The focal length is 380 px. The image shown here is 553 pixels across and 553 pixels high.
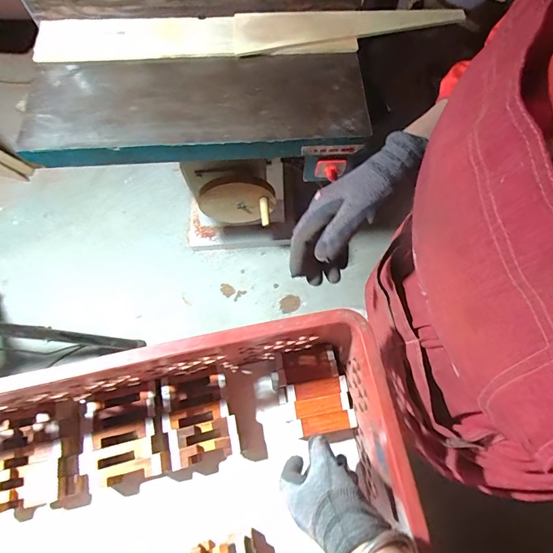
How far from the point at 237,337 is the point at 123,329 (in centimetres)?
107.2

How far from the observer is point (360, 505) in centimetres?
34.3

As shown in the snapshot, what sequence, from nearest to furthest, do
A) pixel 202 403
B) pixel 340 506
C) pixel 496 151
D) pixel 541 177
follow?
pixel 541 177 < pixel 496 151 < pixel 340 506 < pixel 202 403

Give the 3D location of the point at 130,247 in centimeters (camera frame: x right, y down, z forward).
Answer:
(-55.0, -11.9, 150.3)

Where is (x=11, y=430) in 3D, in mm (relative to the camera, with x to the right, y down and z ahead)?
(-308, 178, 495)

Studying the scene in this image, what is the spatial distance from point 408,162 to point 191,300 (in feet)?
3.78

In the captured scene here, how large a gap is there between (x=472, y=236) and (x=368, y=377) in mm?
238

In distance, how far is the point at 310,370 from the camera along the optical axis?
1.703 feet

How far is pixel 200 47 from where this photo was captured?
2.455ft

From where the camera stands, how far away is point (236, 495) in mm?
508

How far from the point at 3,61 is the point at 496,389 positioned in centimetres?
235.6

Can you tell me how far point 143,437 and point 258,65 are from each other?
2.195ft

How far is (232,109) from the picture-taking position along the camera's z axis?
0.70 m

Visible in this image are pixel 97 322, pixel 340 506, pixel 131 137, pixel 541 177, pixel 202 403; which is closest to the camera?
pixel 541 177

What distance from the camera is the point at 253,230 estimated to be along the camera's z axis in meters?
1.43

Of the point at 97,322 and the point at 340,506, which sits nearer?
the point at 340,506

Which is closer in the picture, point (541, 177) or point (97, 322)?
point (541, 177)

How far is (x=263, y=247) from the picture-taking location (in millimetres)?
1431

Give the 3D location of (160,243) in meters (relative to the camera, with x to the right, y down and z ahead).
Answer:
(-0.438, -0.131, 1.495)

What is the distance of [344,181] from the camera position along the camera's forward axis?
37.5cm

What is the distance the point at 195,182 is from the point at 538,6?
86.9 cm

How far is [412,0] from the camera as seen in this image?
44.21 inches

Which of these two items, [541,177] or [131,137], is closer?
[541,177]
